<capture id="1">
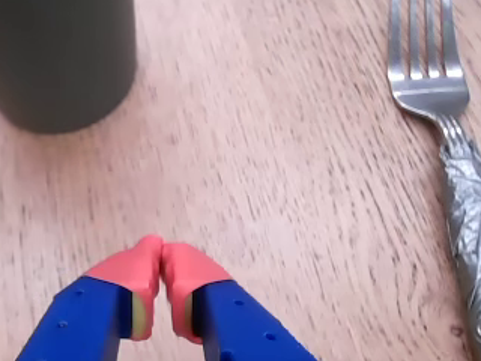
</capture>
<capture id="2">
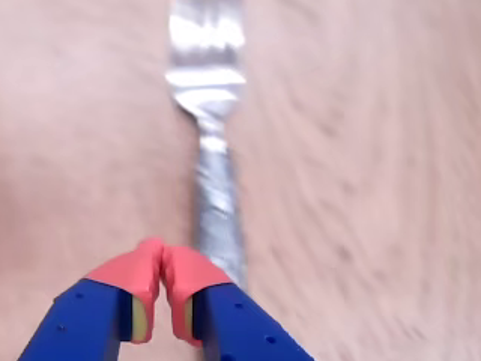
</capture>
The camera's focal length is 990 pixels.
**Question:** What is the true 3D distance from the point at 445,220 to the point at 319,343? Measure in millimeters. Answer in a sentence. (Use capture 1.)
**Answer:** The 3D distance between the point at 445,220 and the point at 319,343 comes to 51mm.

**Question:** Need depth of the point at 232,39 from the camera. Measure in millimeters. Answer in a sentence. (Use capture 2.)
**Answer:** The camera is separated from the point at 232,39 by 346mm.

